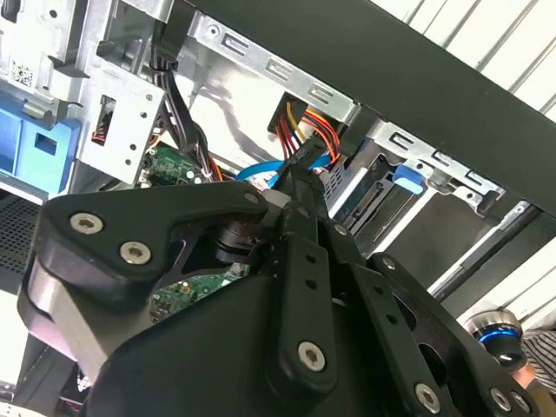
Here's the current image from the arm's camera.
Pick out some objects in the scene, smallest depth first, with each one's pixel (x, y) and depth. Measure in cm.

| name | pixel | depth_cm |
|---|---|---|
| blue plastic bracket | [41, 155] | 18.2 |
| blue cable | [268, 166] | 22.8 |
| black cable bundle | [190, 139] | 23.2 |
| green circuit board | [168, 166] | 35.3 |
| green circuit board | [167, 301] | 45.2 |

